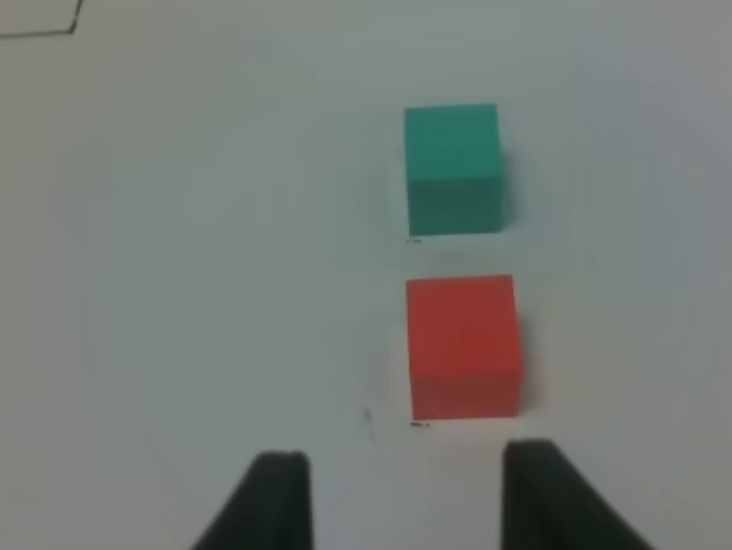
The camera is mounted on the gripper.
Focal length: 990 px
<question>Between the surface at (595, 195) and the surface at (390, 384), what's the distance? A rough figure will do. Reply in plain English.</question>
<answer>I'd say 13 cm.</answer>
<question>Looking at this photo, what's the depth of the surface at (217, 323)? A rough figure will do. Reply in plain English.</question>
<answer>It's 41 cm away.</answer>
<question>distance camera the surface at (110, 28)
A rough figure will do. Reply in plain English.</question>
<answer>Estimated at 51 cm.</answer>
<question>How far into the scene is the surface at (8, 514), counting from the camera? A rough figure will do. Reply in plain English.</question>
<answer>Roughly 37 cm from the viewpoint.</answer>
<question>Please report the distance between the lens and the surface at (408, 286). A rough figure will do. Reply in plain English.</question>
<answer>37 cm, roughly.</answer>
